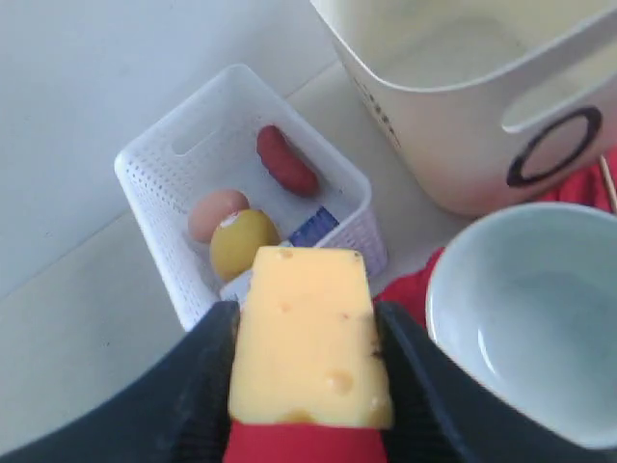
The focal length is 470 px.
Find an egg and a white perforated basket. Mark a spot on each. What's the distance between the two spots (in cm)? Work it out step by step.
Egg: at (222, 203), depth: about 41.8 cm
White perforated basket: at (198, 151), depth: about 45.5 cm
Gap across the image: about 5.8 cm
Depth gap = 45.5 - 41.8 = 3.7 cm
Straight-line distance = sqrt(gap across the image^2 + depth gap^2) = sqrt(5.8^2 + 3.7^2) = 6.9 cm
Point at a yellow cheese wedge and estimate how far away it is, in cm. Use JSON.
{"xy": [309, 366], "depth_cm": 10.3}
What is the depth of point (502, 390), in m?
0.277
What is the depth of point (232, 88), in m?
0.436
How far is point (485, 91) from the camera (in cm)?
23.8
